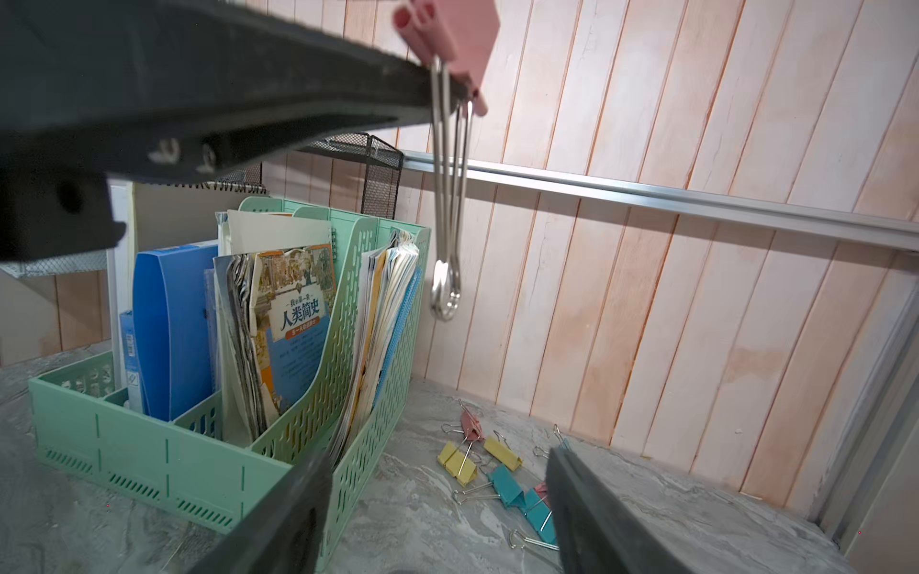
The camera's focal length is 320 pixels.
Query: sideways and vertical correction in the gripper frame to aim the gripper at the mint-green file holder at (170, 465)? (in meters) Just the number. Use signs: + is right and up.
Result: -0.247, -0.181
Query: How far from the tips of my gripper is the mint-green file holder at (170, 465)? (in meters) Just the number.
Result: 0.332
